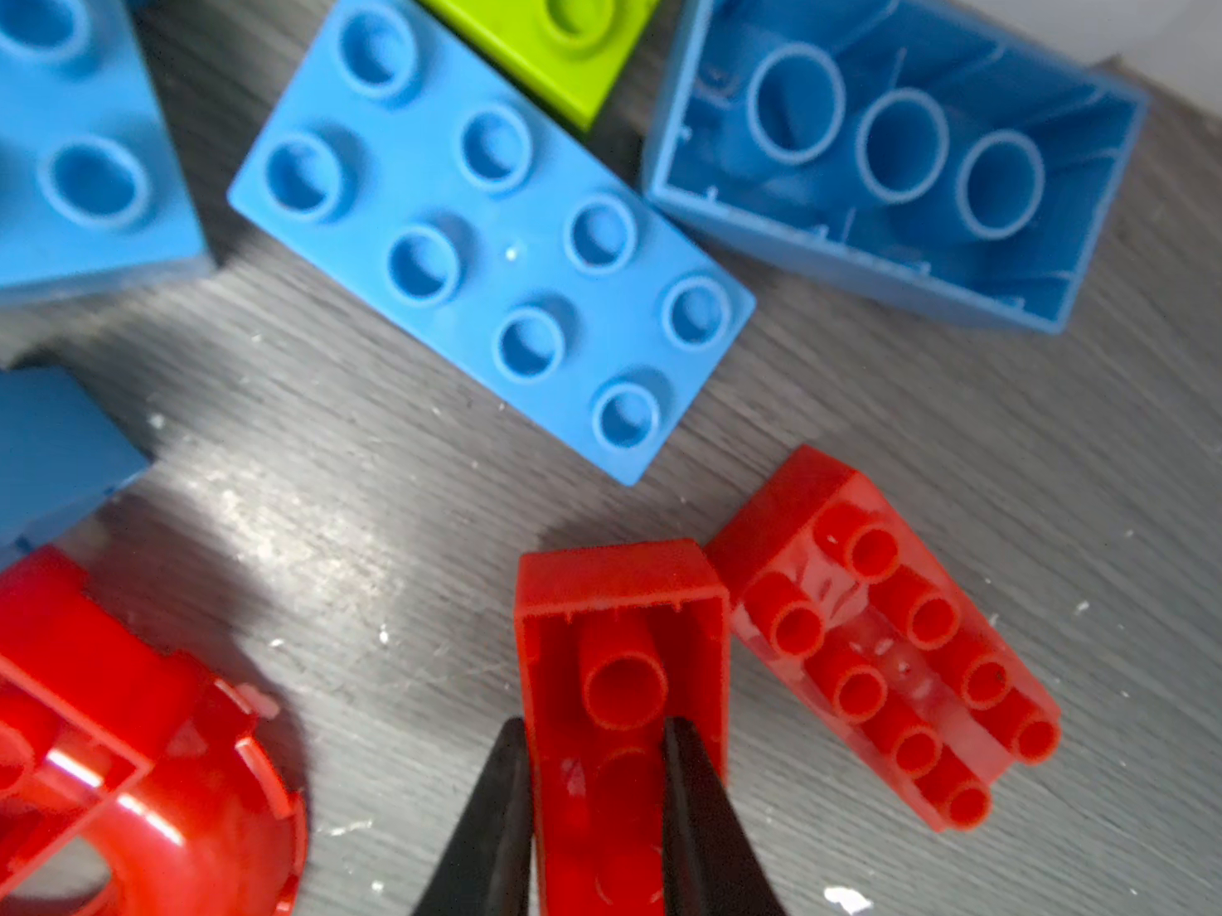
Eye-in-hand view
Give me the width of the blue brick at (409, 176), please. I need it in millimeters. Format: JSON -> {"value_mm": 31}
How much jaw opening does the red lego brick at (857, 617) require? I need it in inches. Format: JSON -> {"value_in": 1.2}
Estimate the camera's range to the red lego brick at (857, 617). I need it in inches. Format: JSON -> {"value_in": 3.7}
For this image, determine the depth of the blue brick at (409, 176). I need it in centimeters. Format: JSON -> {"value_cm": 7.0}
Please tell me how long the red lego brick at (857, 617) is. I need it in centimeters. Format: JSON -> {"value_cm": 6.3}
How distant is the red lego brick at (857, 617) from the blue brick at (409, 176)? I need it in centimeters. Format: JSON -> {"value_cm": 9.2}
